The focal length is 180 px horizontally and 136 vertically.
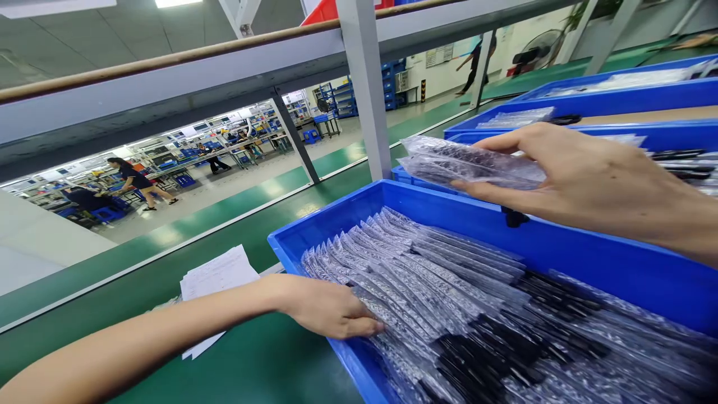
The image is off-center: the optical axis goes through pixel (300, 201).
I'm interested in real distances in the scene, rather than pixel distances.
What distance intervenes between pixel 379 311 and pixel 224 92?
2.550 feet

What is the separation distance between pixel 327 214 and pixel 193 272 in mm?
545

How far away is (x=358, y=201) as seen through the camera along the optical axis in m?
0.454

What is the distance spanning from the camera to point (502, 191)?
158 mm

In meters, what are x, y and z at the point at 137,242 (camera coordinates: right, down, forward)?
(-1.218, 0.412, 1.315)

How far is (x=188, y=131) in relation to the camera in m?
4.921

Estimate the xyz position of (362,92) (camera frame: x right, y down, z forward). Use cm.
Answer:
(12.9, -29.8, 36.1)

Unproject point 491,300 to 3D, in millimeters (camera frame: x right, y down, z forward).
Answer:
(273, 187, 249)

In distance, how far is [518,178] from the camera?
0.509 feet

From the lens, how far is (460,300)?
0.259m

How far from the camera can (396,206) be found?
1.539ft

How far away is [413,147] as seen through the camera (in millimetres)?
168

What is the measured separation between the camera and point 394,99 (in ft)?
18.918

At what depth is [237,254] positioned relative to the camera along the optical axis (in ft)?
1.991
